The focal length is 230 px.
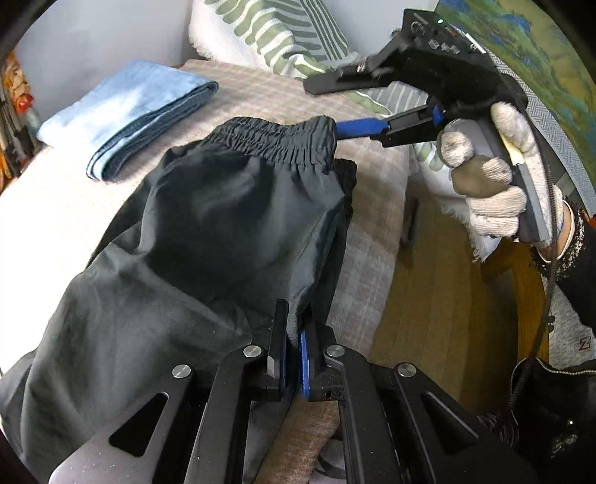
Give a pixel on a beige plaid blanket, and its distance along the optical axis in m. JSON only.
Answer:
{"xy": [372, 194], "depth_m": 0.245}

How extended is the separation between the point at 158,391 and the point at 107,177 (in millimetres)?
239

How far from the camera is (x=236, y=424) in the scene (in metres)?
0.05

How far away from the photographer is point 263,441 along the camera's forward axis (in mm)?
98

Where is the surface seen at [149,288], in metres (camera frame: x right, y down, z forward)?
(-0.099, 0.029, 0.134)

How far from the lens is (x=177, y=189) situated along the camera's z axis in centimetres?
15.8

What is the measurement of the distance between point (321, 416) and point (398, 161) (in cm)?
31.7

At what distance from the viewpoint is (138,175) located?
200mm

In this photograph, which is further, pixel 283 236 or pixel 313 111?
pixel 313 111

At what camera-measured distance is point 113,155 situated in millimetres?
178

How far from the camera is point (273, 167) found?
186 mm

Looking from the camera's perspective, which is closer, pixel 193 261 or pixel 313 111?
pixel 193 261

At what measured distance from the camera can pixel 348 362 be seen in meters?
0.07

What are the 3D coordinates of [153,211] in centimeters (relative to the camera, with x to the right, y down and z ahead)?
(-10.3, -2.6, 14.6)

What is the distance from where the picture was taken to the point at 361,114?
330 millimetres

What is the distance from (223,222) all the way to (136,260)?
7.2 centimetres

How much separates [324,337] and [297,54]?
1.514ft
